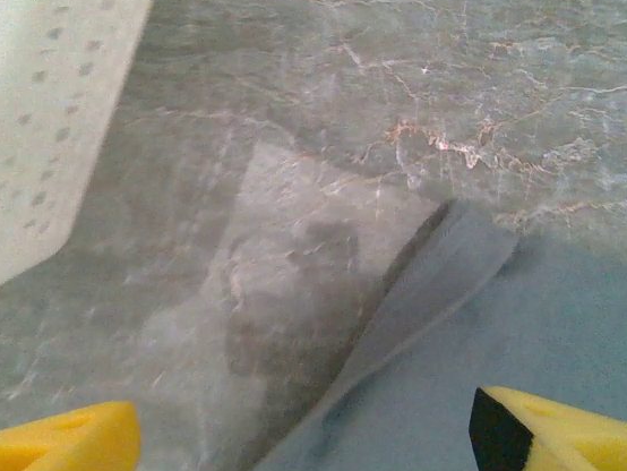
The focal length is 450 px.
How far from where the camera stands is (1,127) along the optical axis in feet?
0.314

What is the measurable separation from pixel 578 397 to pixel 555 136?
0.346 feet

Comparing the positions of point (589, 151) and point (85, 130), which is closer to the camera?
point (85, 130)

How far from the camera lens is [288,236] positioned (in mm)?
183

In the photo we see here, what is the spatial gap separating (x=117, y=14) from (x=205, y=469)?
6.97 inches

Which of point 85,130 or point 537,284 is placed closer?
point 85,130

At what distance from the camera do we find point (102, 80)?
158 millimetres

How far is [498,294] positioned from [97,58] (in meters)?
0.171

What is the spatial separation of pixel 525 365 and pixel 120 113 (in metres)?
0.197

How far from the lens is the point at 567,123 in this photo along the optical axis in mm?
183

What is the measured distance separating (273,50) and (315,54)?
0.058 ft

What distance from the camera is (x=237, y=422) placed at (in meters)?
0.182

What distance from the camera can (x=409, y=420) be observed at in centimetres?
18.0

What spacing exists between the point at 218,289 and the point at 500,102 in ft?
0.453

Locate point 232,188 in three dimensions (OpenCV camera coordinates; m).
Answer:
(-0.034, -0.019, 0.184)

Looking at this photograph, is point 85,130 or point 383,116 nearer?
point 85,130

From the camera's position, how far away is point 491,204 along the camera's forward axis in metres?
0.182

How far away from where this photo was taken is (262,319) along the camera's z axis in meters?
0.183

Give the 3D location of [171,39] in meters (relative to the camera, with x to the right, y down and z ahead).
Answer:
(-0.060, -0.083, 0.187)

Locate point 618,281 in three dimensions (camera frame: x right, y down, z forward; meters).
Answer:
(0.122, 0.018, 0.180)

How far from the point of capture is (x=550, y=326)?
0.180 m
